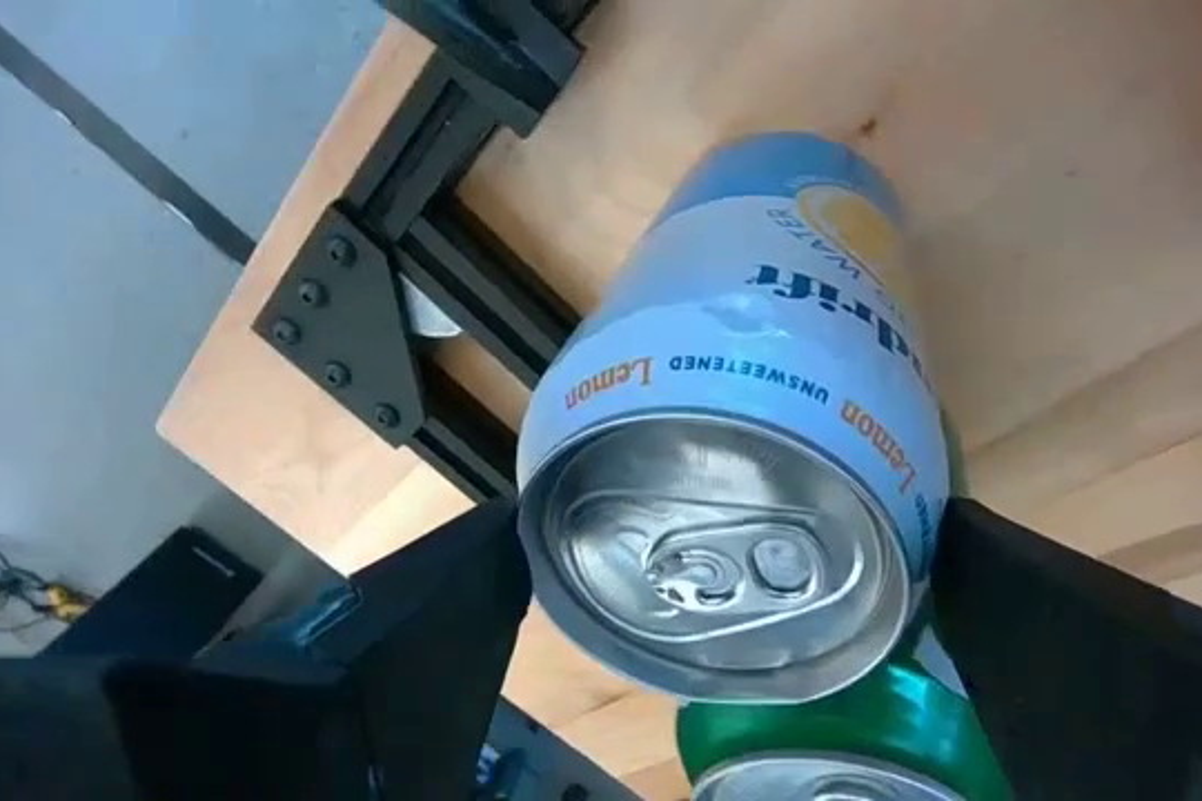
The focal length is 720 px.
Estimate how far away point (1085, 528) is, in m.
0.212
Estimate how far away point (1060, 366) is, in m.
0.184
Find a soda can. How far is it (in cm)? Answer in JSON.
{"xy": [887, 742], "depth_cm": 12.8}
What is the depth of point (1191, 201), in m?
0.156
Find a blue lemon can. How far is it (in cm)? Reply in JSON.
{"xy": [733, 459], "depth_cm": 9.1}
